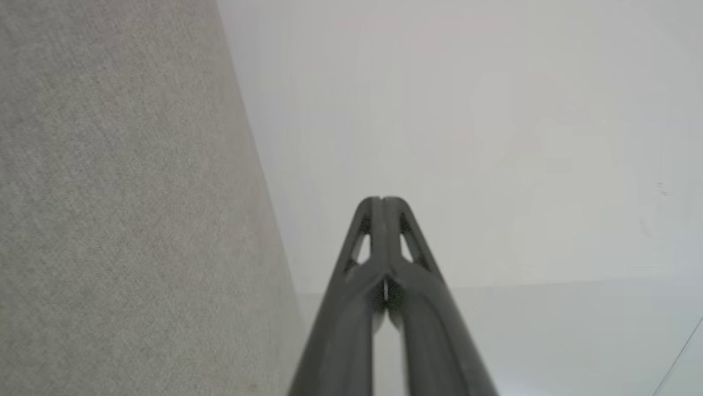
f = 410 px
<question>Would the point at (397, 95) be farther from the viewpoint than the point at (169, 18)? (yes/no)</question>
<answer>Yes.</answer>
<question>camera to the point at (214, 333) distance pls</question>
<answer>319 millimetres.</answer>
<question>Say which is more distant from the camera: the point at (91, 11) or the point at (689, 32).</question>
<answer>The point at (689, 32).</answer>
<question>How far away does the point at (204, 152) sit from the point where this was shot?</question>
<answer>309 millimetres.</answer>
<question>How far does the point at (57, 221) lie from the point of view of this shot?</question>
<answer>184 millimetres.</answer>
